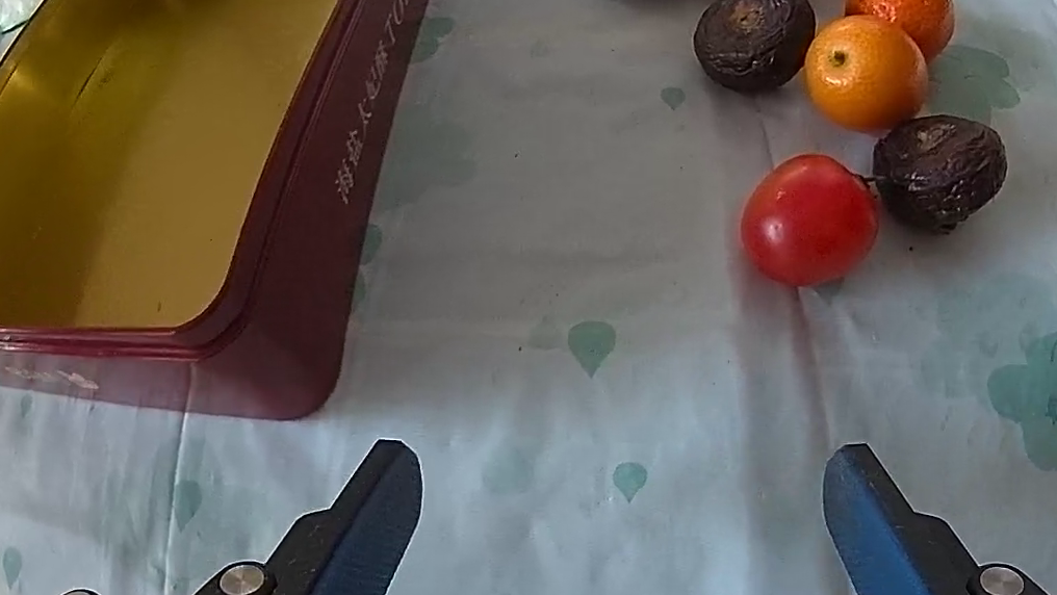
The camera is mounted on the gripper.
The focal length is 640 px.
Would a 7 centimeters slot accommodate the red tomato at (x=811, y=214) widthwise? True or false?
True.
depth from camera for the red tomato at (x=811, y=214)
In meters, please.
0.150
